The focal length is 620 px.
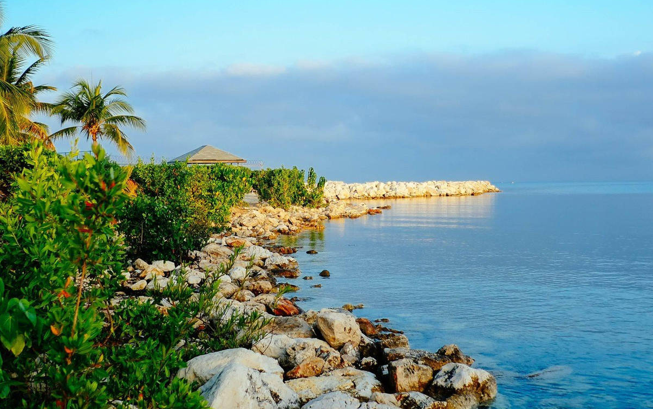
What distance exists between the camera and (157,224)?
1656 centimetres

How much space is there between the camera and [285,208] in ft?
154

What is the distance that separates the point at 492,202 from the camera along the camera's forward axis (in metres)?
80.0

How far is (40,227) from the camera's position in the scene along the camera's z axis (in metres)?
3.68

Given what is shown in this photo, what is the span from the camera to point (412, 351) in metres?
11.3

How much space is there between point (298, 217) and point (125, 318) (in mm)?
35570

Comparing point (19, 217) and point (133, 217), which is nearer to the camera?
point (19, 217)

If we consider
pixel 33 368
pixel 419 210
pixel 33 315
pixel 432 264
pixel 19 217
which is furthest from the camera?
pixel 419 210

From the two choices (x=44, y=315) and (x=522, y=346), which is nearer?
(x=44, y=315)

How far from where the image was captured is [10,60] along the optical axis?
98.6 feet

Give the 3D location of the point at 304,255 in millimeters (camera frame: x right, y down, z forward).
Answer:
(-943, 2145, 26329)

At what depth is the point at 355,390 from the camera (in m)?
9.03

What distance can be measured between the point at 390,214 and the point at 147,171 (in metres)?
34.7

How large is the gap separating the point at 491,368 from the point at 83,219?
943 centimetres

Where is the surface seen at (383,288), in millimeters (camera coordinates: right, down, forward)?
(1714, 2554, 19098)

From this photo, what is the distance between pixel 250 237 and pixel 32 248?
85.0 feet

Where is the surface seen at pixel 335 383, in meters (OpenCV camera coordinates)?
(0.13, 2.63, 9.20)

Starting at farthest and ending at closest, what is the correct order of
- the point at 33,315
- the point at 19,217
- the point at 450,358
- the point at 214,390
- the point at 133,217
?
the point at 133,217
the point at 450,358
the point at 214,390
the point at 19,217
the point at 33,315

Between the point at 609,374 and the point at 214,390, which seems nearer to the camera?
the point at 214,390

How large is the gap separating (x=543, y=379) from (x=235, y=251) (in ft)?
18.7

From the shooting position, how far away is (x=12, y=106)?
25.8 meters

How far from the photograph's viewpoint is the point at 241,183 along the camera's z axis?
3832cm

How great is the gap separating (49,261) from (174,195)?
14878mm
